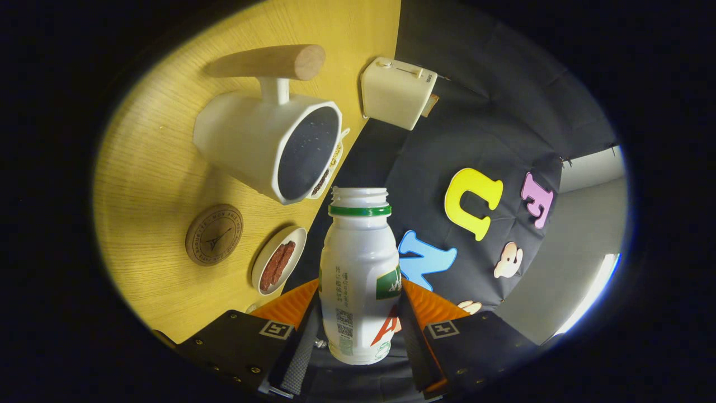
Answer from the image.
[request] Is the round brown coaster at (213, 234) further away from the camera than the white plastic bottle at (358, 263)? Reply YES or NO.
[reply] YES
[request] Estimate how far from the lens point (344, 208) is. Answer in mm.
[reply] approximately 99 millimeters
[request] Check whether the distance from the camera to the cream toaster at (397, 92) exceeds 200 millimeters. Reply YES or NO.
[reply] YES
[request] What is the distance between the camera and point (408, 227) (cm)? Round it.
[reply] approximately 72 centimeters
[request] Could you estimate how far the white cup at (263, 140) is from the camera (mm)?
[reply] approximately 69 millimeters
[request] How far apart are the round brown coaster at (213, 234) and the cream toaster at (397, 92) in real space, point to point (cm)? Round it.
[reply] approximately 43 centimeters
